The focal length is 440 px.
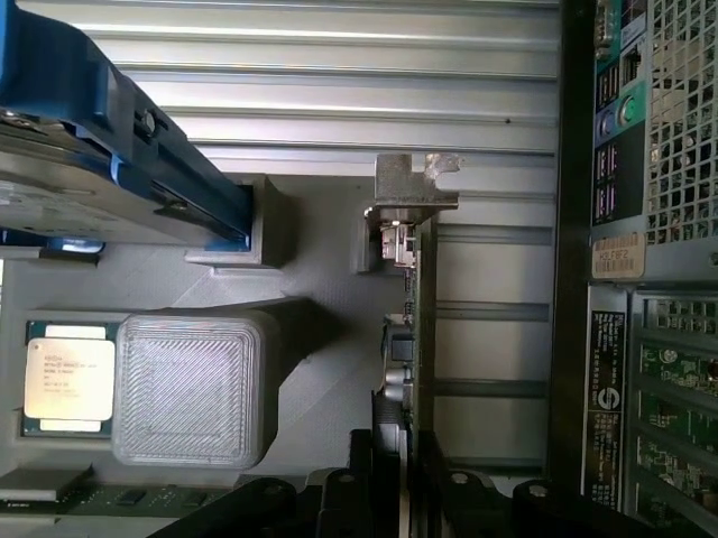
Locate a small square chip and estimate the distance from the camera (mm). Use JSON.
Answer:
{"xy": [67, 377], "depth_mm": 204}

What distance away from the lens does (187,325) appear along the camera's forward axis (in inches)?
3.17

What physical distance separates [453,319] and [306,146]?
118 millimetres

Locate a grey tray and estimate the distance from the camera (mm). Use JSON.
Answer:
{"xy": [325, 280], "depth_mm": 221}

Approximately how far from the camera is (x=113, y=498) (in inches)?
8.01

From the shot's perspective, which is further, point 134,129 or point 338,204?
point 338,204

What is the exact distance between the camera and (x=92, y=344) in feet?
0.673

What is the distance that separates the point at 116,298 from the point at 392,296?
0.454 ft

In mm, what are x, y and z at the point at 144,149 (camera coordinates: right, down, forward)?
(-47, -27, 95)

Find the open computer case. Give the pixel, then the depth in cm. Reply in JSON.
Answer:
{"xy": [673, 280], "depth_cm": 15.1}

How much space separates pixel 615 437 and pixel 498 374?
58 millimetres

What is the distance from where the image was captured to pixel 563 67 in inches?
8.37

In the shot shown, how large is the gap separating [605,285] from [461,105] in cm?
11.5

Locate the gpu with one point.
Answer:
[408,335]

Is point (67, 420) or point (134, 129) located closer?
point (134, 129)

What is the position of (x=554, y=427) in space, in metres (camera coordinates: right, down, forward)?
(0.093, 0.072, 0.207)

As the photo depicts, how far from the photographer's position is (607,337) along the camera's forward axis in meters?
0.205

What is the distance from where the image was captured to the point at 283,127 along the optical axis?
0.231 metres

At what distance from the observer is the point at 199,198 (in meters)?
0.132

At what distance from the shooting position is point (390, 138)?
0.756 feet

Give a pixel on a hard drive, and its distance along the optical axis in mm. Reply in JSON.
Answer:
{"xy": [67, 179], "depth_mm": 102}

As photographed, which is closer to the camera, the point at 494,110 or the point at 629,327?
the point at 629,327
